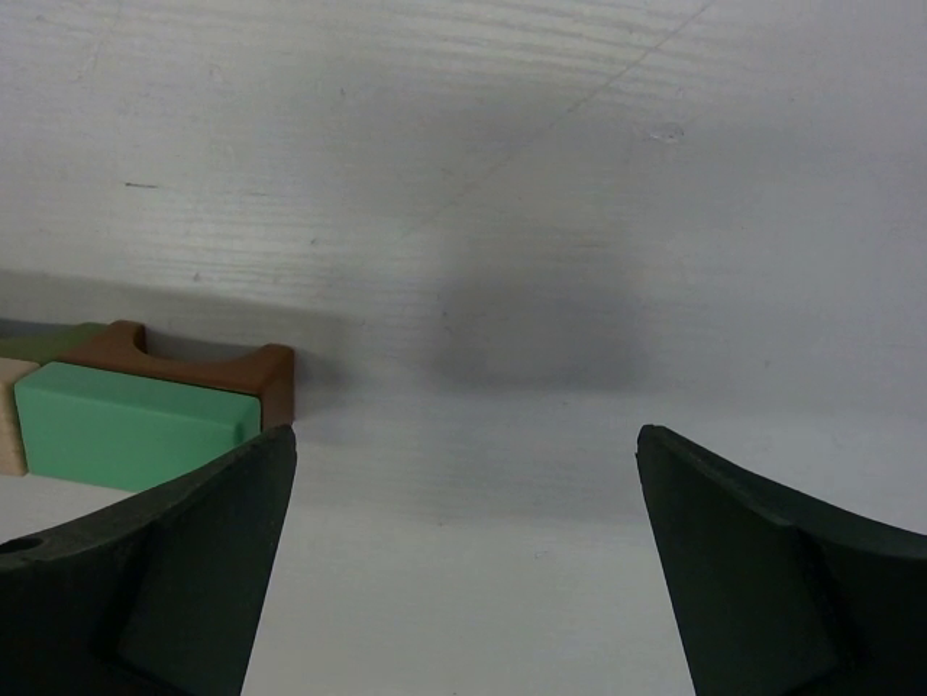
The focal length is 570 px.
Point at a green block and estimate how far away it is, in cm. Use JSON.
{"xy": [97, 427], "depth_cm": 14.3}
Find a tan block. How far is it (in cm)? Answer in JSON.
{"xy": [15, 370], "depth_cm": 14.4}
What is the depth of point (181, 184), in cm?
15.7
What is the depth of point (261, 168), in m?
0.15
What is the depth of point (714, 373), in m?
0.17
